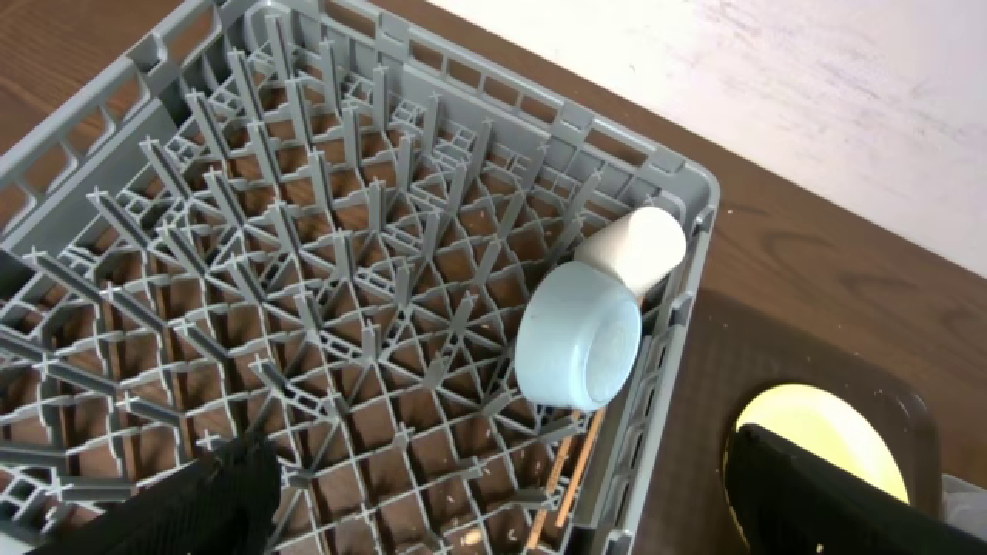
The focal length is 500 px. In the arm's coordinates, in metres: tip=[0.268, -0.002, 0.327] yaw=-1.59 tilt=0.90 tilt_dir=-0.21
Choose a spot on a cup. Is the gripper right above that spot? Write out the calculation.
Cup: at (636, 245)
Going straight down, the gripper lands at: (393, 491)
Gap right in the image ≈ 0.174 m
Gap up in the image ≈ 0.187 m
Image right, in the arm's axes = (cos(yaw), sin(yaw)) = (cos(-1.59), sin(-1.59)) = (-0.019, -1.000)
Image up, in the arm's axes = (-sin(yaw), cos(yaw)) = (1.000, -0.019)
Move = gap right × image right + gap up × image up = 0.174 × (-0.019, -1.000) + 0.187 × (1.000, -0.019) = (0.184, -0.178) m
Target = tip + move = (0.268, -0.002) + (0.184, -0.178) = (0.452, -0.180) m
Distance to move = √(0.184² + (-0.178)²) = 0.256 m
Lined up (within 0.02 m)? 0.256 ≥ 0.02, so no
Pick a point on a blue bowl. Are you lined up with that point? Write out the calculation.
Blue bowl: at (579, 335)
Going straight down, the gripper lands at: (393, 491)
Gap right in the image ≈ 0.111 m
Gap up in the image ≈ 0.099 m
Image right, in the arm's axes = (cos(yaw), sin(yaw)) = (cos(-1.59), sin(-1.59)) = (-0.019, -1.000)
Image up, in the arm's axes = (-sin(yaw), cos(yaw)) = (1.000, -0.019)
Move = gap right × image right + gap up × image up = 0.111 × (-0.019, -1.000) + 0.099 × (1.000, -0.019) = (0.097, -0.113) m
Target = tip + move = (0.268, -0.002) + (0.097, -0.113) = (0.365, -0.115) m
Distance to move = √(0.097² + (-0.113)²) = 0.149 m
Lined up (within 0.02 m)? 0.149 ≥ 0.02, so no
